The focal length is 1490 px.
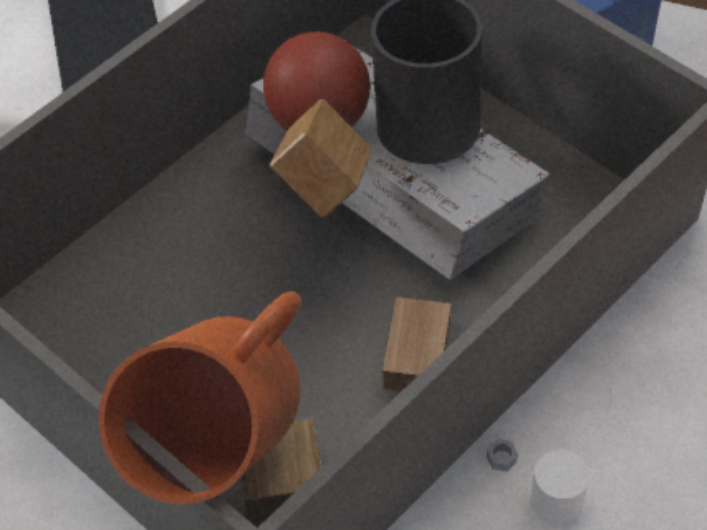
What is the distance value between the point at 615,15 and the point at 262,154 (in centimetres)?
25.8

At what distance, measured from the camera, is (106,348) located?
3.045 ft

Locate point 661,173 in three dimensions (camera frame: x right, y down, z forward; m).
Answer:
(0.179, -0.053, 0.868)

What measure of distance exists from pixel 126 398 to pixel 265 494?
0.103m

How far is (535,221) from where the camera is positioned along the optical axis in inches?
38.63

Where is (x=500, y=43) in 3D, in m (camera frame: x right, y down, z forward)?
(0.099, -0.149, 1.005)

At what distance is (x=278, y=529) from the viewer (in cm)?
72.5

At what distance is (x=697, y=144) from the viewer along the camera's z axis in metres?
0.891

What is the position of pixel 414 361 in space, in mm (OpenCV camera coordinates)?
(37, 58, 893)

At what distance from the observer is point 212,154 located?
1022 millimetres

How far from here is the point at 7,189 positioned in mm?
898

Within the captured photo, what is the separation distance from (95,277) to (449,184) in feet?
0.776

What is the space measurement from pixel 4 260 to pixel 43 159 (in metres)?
0.073

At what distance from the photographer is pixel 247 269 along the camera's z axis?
963 millimetres

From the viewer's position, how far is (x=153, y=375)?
2.639 ft

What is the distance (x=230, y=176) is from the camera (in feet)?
3.313
